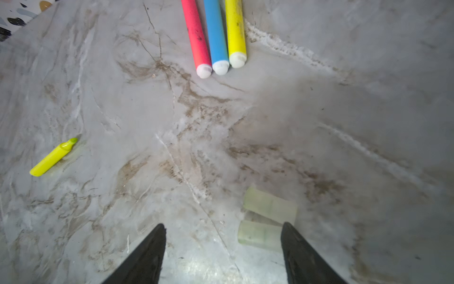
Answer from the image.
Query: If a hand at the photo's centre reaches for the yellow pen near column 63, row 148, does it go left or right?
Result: left
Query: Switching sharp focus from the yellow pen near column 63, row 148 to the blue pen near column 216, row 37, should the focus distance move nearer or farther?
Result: nearer
